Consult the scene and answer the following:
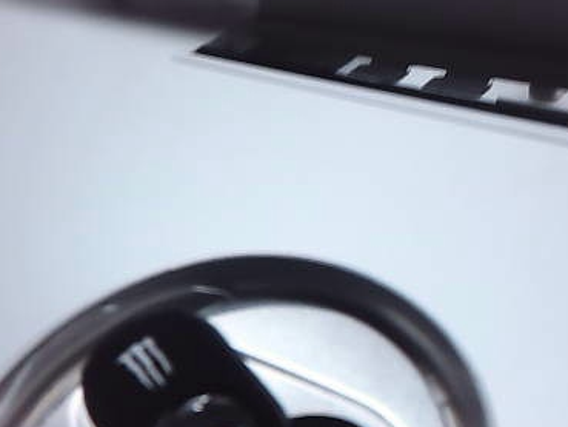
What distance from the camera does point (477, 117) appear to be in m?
0.43

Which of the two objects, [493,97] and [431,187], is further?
[493,97]

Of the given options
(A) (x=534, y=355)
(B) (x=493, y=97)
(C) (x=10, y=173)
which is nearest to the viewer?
(A) (x=534, y=355)

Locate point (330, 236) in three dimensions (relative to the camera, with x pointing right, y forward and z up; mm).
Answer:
(24, 366, -12)

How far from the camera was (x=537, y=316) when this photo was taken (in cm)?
28.9

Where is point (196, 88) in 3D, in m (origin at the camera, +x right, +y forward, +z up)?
(-0.069, 0.560, 0.098)

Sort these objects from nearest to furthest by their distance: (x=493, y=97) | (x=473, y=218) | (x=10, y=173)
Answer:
1. (x=473, y=218)
2. (x=493, y=97)
3. (x=10, y=173)

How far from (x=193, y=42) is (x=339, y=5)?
14.2 centimetres

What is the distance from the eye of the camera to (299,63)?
0.56 m

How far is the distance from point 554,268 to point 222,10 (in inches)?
19.29

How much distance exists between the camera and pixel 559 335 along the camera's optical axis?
0.28 m

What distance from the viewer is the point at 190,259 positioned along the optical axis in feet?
1.23

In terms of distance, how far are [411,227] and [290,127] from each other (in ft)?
0.49

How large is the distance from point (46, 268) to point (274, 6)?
354 mm

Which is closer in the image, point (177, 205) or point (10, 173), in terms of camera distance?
point (177, 205)

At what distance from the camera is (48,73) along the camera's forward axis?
0.65 m

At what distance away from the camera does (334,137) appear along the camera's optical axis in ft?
1.48

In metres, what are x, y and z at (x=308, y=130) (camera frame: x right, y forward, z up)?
(0.016, 0.467, 0.055)

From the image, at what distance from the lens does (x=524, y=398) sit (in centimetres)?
25.8

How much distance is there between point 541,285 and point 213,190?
20.5cm

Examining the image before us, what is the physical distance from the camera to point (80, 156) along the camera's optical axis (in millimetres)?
502

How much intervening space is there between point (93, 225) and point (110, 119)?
0.15 metres
